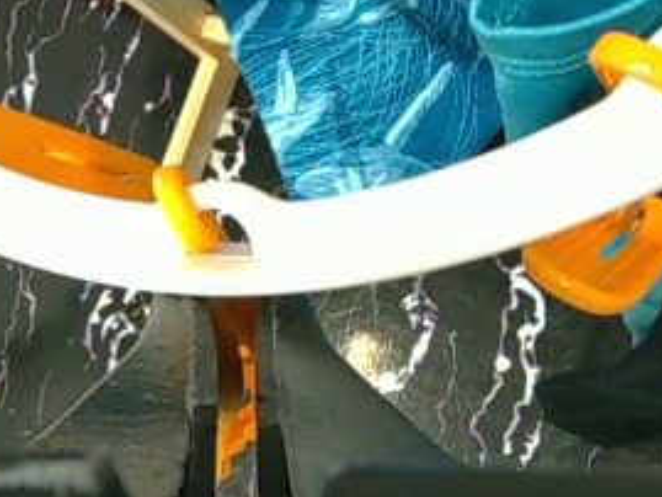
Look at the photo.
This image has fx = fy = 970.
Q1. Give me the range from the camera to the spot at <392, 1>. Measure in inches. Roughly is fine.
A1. 17

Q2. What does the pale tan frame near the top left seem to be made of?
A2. It seems to be made of light-coloured wood.

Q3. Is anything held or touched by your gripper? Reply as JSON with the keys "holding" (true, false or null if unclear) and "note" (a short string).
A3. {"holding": null, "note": "An orange item is visible in the gap between the dark jaws, but it is unclear whether they are gripping it."}

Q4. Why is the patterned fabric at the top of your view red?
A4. The patterned fabric at the top isn't red; it is blue with lighter markings.

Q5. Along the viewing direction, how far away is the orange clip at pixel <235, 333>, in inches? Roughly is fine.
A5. 5

